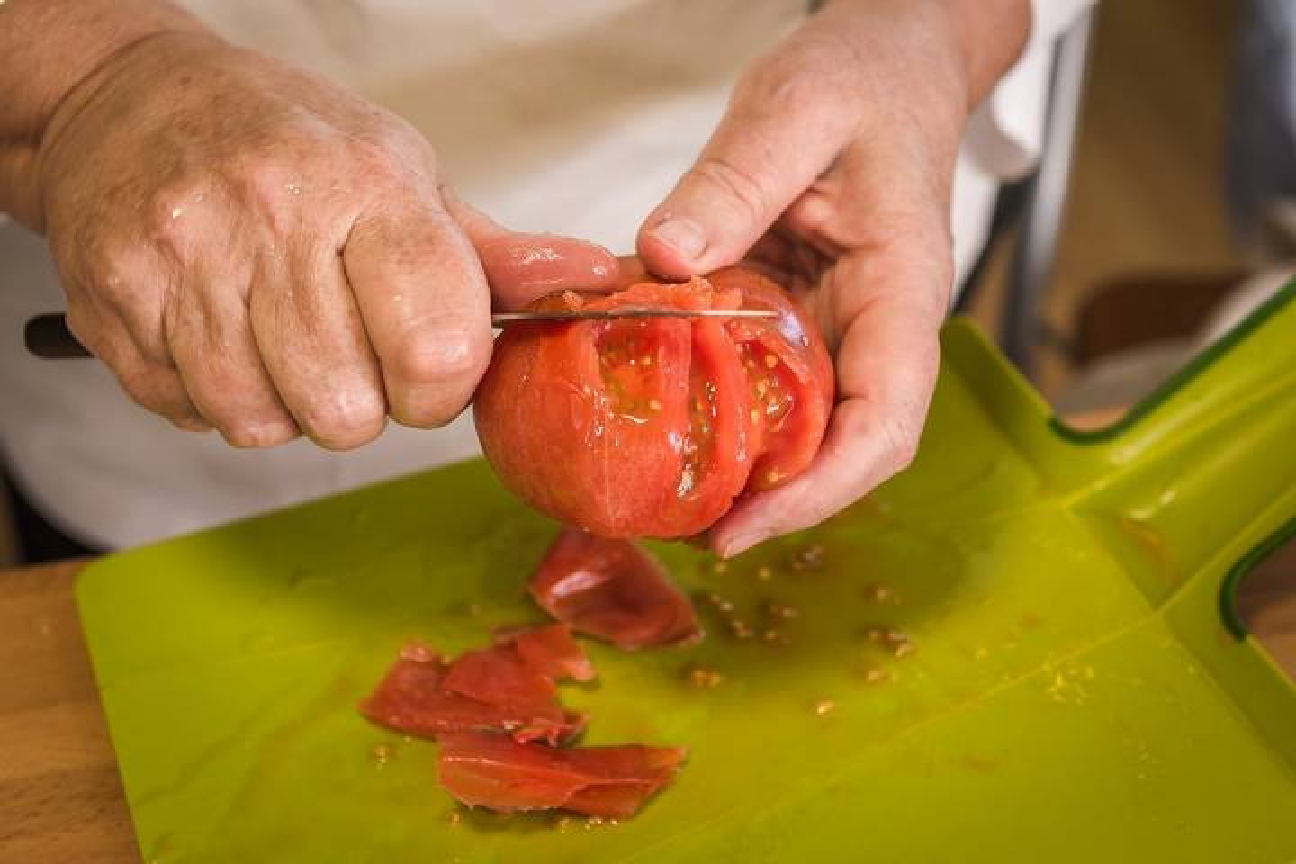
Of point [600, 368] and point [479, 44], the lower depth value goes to point [600, 368].
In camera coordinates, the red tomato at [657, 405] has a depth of 565 millimetres.
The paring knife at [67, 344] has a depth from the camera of 607 millimetres.
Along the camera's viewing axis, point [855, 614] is 653 millimetres out.
